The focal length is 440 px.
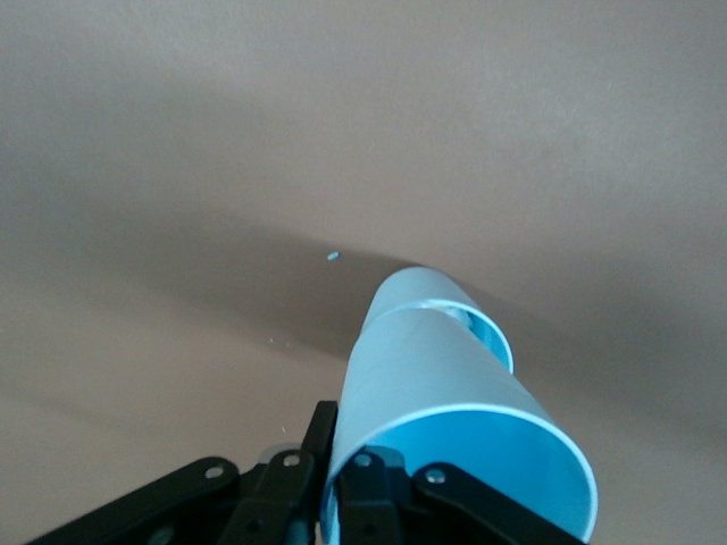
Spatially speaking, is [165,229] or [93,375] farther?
[93,375]

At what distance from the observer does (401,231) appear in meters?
0.265

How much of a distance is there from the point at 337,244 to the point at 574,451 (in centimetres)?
18.1

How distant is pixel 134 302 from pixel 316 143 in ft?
0.520

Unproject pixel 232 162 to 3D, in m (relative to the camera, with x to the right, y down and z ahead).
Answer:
(-0.078, -0.067, 0.255)

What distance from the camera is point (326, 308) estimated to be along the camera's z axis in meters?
0.283

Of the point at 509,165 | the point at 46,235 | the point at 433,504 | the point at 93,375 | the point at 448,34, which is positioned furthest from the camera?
the point at 93,375

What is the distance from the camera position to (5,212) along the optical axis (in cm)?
27.0

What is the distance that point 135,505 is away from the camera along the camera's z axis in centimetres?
9.7

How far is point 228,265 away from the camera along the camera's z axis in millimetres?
276

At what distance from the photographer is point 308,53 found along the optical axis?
0.771 ft

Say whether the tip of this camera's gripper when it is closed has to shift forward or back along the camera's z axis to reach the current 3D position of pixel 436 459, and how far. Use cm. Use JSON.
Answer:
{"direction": "forward", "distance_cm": 2.2}

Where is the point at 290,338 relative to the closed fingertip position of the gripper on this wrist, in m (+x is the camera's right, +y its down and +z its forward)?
(-0.040, -0.022, 0.127)

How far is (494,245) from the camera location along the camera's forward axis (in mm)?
266

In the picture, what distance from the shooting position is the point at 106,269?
280mm

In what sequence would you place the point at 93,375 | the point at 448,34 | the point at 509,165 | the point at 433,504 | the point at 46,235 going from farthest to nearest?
the point at 93,375 > the point at 46,235 > the point at 509,165 > the point at 448,34 > the point at 433,504

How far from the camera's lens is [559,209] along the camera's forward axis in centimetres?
25.7

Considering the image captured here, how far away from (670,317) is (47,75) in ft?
1.302

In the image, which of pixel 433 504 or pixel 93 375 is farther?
pixel 93 375

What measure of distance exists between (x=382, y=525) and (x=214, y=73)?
23.9 centimetres

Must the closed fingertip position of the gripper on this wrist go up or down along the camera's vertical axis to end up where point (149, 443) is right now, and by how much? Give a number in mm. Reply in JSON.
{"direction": "down", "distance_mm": 61}

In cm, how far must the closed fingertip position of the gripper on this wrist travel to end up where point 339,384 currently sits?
13.9

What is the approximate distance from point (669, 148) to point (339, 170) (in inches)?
7.32

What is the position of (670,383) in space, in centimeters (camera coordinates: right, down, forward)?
(20.3, 7.1, 29.2)

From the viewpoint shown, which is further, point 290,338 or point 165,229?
point 290,338

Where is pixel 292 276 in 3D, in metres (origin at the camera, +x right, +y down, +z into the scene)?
(-0.047, -0.001, 0.277)

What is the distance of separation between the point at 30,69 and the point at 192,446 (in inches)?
10.25
